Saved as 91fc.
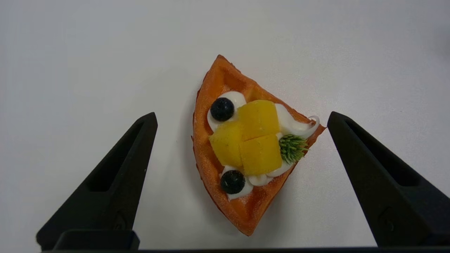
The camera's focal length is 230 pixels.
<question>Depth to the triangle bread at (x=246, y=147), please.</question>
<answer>114 mm</answer>
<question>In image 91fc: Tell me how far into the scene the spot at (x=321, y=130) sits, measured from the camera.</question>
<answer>145 mm</answer>
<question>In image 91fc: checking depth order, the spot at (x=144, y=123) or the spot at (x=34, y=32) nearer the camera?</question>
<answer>the spot at (x=144, y=123)</answer>
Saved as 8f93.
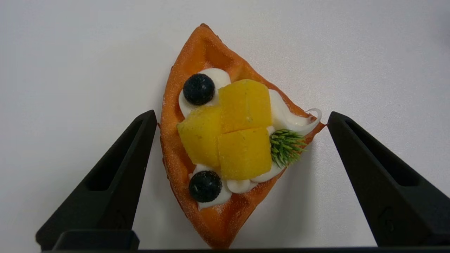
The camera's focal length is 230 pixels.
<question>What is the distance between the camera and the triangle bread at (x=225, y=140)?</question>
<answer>84 mm</answer>
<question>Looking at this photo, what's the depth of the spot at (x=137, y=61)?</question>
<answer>134 mm</answer>
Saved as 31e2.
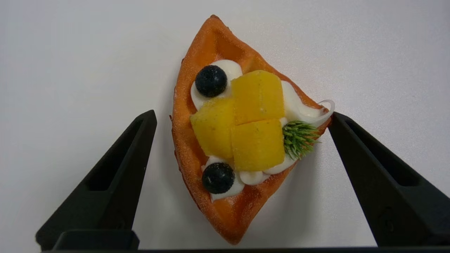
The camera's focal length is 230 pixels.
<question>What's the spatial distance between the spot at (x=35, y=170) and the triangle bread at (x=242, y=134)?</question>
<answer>120 mm</answer>
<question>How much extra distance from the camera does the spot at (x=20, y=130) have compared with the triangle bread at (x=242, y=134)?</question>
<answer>41 mm</answer>
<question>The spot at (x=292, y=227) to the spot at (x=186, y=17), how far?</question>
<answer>139 mm</answer>
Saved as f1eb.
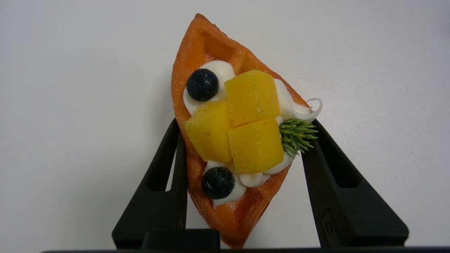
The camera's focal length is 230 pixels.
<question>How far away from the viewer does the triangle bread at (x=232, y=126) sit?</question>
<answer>94 mm</answer>
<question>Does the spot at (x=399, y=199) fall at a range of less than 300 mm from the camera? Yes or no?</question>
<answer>yes</answer>
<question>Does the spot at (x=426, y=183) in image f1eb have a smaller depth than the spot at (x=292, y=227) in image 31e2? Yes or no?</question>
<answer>no</answer>
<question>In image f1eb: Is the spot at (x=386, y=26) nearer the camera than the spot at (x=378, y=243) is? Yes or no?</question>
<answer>no</answer>
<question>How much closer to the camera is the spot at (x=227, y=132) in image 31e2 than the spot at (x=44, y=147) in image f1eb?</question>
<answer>70 mm</answer>
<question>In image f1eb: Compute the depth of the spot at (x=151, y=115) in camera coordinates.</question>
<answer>160 mm</answer>
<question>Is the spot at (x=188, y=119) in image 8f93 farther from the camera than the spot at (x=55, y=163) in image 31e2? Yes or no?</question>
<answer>no</answer>
